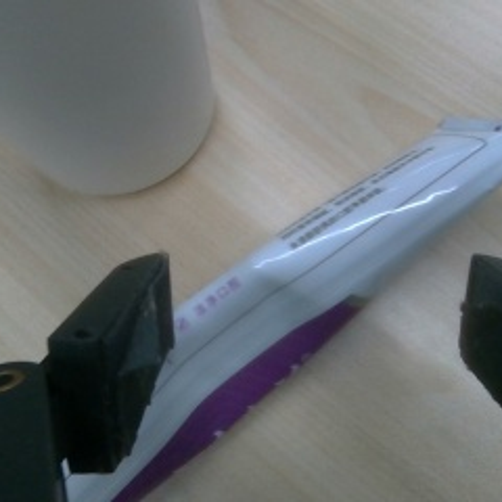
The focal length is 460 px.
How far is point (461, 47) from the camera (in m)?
0.17
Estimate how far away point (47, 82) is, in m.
0.10
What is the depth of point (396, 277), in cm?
14.5
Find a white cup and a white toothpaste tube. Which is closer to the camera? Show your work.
White cup: at (80, 76), depth ≈ 10.0 cm
White toothpaste tube: at (252, 325), depth ≈ 13.3 cm
Depths: 10.0 < 13.3
Closer to the camera: white cup
